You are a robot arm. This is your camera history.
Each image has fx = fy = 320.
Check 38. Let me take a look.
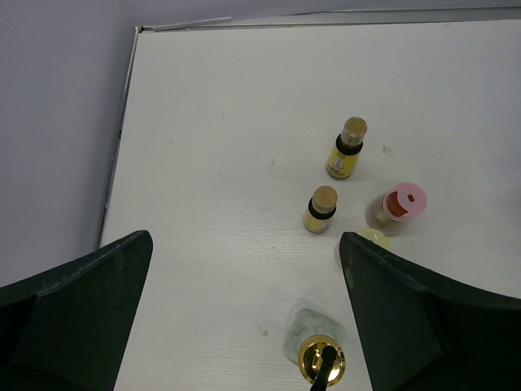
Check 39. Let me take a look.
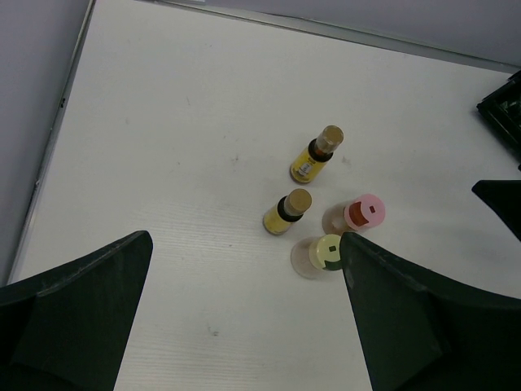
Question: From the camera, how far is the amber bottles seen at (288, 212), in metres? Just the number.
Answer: 0.395

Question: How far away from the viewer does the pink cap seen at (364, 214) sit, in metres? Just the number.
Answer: 0.427

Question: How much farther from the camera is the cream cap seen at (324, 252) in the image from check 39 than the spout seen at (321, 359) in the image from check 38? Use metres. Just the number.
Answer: 0.200

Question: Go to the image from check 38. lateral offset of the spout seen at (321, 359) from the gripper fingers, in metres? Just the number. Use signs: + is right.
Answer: +0.048

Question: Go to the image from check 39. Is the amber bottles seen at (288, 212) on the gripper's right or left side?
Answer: right

